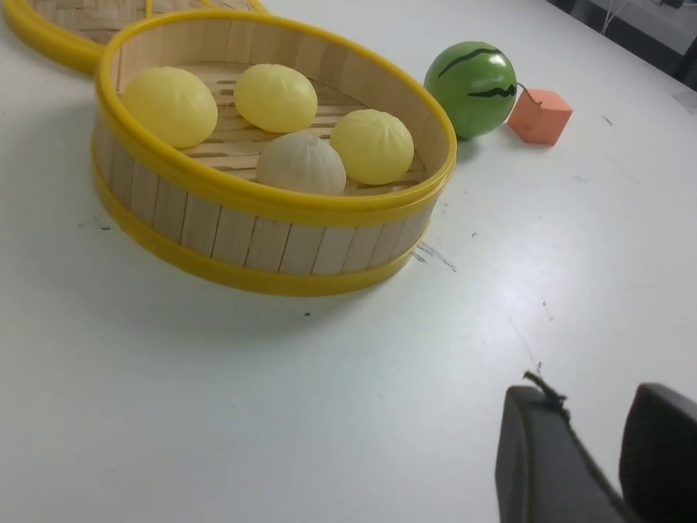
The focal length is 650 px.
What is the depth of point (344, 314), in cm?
36.2
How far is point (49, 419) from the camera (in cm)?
27.0
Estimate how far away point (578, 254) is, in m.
0.473
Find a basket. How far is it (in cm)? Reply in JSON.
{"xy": [271, 240], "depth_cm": 33.5}
